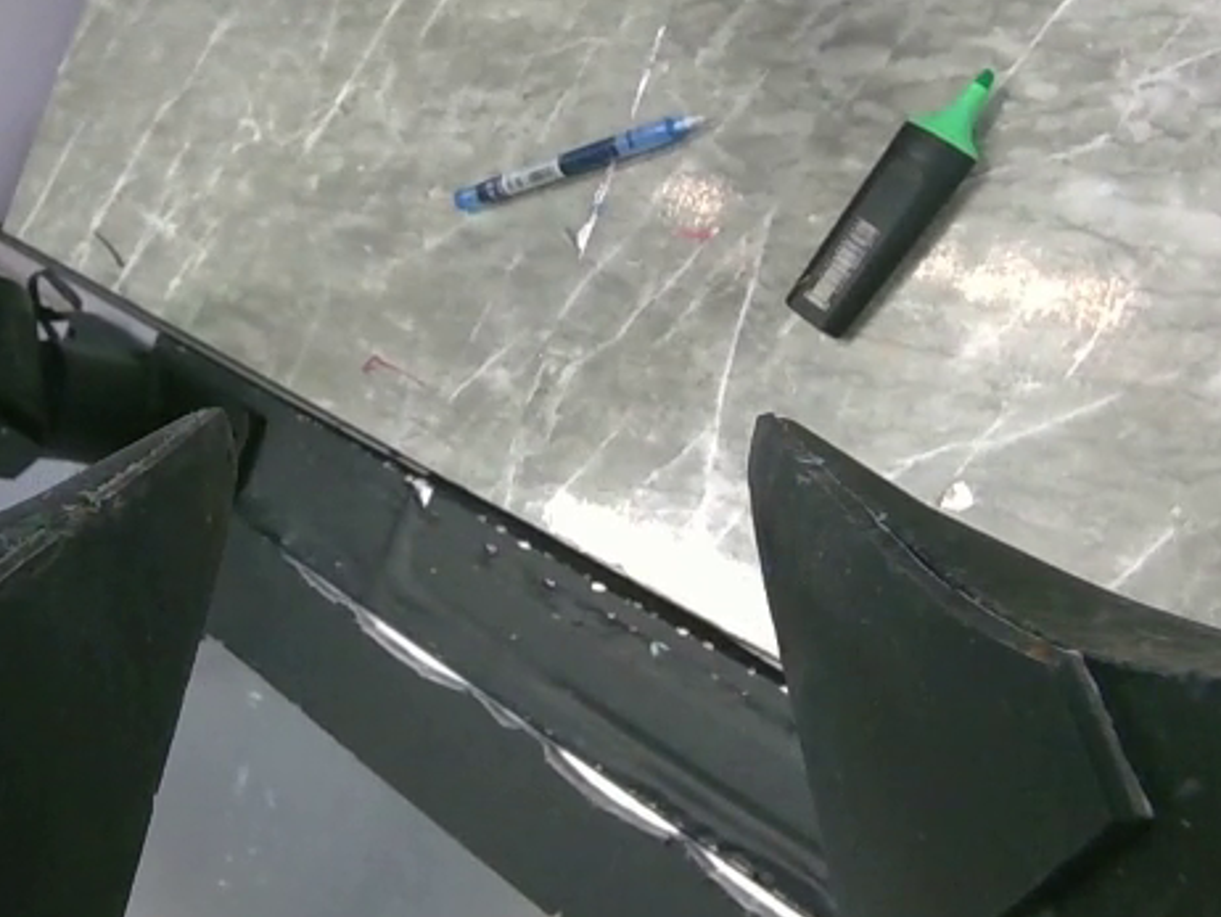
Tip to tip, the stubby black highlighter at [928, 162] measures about 0.099 metres.
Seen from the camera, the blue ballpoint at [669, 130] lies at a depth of 0.409 metres.
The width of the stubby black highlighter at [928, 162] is 0.027 metres.
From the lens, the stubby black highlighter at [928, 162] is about 0.334 metres away.
